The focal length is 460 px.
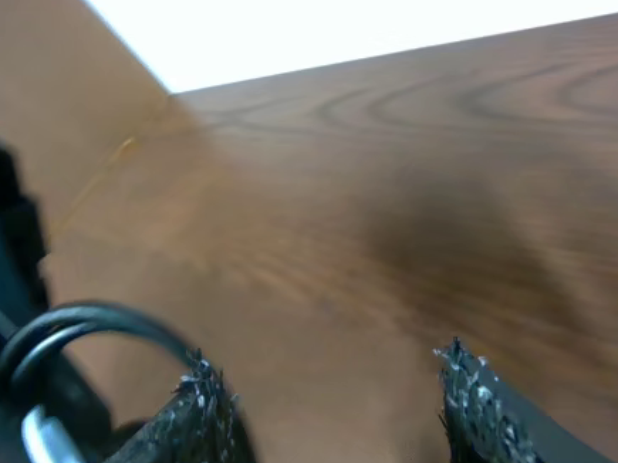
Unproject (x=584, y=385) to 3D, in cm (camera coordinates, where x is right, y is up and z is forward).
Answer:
(15.3, -8.5, 24.9)

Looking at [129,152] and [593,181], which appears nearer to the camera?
[593,181]

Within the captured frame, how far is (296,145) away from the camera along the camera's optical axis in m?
0.573

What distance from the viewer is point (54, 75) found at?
831mm

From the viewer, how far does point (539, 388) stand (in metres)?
0.261

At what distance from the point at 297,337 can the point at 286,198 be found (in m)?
0.182

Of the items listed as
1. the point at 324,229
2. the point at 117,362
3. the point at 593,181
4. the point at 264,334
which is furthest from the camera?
the point at 117,362

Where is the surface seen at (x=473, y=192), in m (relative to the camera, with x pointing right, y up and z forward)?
(0.135, 0.032, 0.374)

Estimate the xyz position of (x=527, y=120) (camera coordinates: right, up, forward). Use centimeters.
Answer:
(18.7, 9.6, 39.0)

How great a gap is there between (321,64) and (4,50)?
1.768 ft

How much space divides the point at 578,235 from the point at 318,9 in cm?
43.9

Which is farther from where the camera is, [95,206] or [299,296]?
[95,206]

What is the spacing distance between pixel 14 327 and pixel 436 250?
301mm

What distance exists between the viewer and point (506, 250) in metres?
0.326

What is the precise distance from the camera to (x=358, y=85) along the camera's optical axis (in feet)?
1.900

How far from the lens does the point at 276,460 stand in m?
0.326

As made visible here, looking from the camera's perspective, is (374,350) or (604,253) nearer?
(604,253)

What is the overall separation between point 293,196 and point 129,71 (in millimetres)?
597

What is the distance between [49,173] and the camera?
33.29 inches

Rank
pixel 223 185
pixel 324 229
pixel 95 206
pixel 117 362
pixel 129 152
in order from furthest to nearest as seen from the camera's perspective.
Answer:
1. pixel 129 152
2. pixel 95 206
3. pixel 223 185
4. pixel 117 362
5. pixel 324 229

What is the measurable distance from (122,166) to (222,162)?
0.313 meters

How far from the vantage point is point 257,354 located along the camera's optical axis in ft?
1.305

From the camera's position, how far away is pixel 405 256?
37.3 cm
